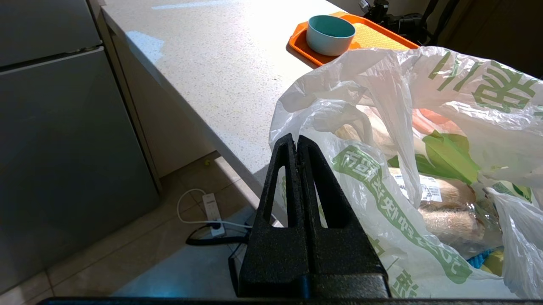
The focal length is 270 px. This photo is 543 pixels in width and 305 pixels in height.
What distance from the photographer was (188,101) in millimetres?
487

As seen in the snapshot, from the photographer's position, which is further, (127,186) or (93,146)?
(127,186)

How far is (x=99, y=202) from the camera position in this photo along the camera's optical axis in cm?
95.5

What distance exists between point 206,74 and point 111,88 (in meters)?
0.352

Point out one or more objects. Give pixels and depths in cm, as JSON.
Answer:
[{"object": "green pack", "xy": [449, 157], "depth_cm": 42.3}, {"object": "crinkly white bag", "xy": [403, 127], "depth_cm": 32.2}]

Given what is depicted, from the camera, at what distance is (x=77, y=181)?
83.8cm

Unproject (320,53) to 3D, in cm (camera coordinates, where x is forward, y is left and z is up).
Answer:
(61.8, -10.5, 22.6)

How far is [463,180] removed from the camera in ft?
1.325

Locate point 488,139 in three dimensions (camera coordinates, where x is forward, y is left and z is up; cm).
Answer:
(35.2, -27.8, 1.9)

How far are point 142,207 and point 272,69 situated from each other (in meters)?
0.880

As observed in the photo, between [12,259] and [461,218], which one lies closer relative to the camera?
[461,218]

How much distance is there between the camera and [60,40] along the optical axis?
0.580 m

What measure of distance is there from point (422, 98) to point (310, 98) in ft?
0.581

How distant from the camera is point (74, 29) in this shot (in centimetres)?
58.5

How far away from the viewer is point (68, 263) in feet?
3.393

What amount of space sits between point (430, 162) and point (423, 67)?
16.5 cm

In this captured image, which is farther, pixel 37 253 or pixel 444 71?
pixel 37 253

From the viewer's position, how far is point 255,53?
23.85 inches
